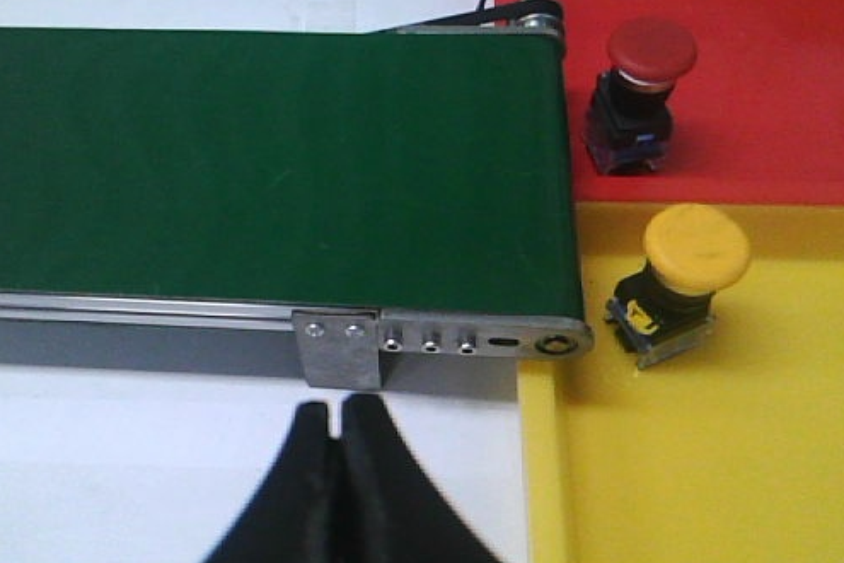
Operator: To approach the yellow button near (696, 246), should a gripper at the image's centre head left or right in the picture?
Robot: right
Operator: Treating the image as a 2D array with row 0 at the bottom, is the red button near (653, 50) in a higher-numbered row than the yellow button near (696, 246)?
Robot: yes
